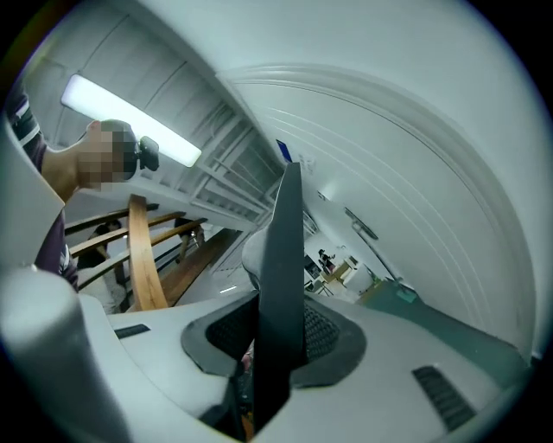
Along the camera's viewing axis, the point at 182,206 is 4.4 feet out.
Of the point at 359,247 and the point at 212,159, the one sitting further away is the point at 359,247.
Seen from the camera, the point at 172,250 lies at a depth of 7.7 feet.
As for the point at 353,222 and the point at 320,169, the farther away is the point at 353,222.
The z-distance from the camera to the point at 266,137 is 3.5 feet.
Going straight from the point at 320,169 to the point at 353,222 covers 1.6 feet.
